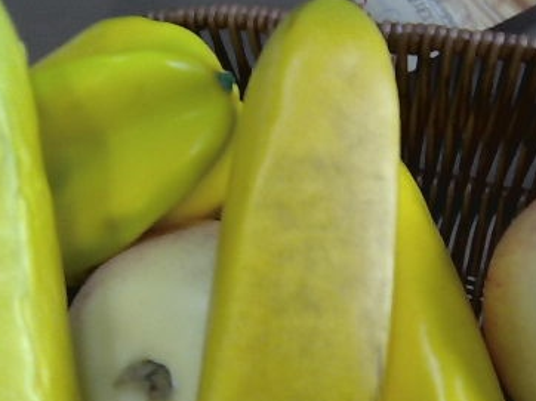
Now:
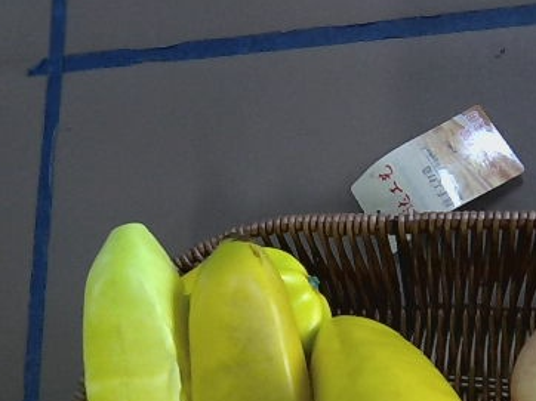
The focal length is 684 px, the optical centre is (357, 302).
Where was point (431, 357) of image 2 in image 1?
hidden
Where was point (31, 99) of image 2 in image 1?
out of view
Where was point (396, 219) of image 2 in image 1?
hidden
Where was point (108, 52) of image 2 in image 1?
out of view
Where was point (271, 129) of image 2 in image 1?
out of view
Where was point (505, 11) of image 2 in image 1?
out of view
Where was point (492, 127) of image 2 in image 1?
out of view
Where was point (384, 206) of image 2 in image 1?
hidden
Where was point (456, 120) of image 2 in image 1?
out of view
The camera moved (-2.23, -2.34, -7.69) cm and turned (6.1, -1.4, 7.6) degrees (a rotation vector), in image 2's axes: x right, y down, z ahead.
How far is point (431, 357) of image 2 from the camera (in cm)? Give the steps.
In image 1: hidden, so can't triangulate
Estimated depth: about 30.7 cm
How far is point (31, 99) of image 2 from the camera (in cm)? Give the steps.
In image 1: out of view, so can't triangulate
Estimated depth: about 38.3 cm
